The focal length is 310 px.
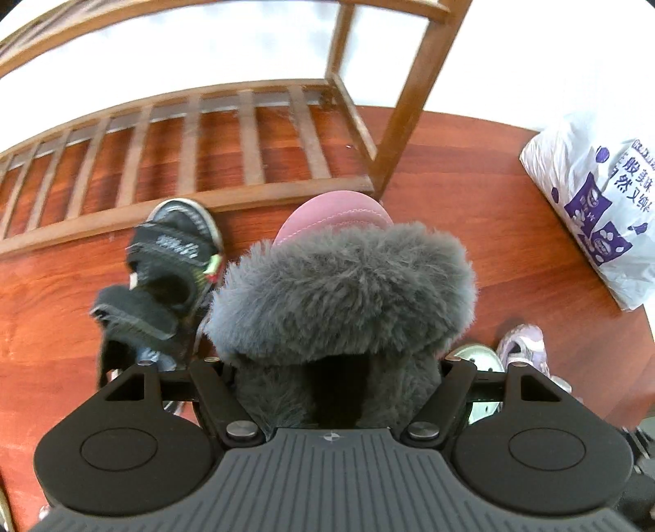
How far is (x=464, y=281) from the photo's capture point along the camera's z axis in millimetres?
89

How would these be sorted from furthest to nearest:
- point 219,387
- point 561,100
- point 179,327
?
point 561,100, point 179,327, point 219,387

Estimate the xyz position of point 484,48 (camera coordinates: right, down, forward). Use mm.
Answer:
(256, -378, 379)

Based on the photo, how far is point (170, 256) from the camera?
21.1cm

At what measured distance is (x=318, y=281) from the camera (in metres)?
0.09

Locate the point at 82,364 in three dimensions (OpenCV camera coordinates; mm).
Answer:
(-257, 99, 224)

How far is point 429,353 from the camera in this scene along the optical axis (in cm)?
9.3

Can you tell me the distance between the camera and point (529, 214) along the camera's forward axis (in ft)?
1.45

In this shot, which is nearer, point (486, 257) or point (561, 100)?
point (486, 257)

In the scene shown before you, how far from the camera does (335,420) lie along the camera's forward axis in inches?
3.69

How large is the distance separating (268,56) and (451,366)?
1.433ft

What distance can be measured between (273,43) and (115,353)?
1.342 ft

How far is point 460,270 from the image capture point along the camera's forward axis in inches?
3.50

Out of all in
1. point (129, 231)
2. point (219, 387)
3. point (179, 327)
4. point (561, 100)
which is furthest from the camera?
point (561, 100)

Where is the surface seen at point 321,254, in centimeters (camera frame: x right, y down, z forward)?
(-0.4, -0.4, 9.0)

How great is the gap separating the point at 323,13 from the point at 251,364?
1.397ft

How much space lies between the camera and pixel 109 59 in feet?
0.83

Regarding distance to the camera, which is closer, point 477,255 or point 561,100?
point 477,255

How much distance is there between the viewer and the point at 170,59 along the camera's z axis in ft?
0.98

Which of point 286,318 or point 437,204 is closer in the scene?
point 286,318

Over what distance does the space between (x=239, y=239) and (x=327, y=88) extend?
0.26 meters

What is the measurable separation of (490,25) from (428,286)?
52.5 cm

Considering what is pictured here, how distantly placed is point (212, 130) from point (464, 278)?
0.42 metres
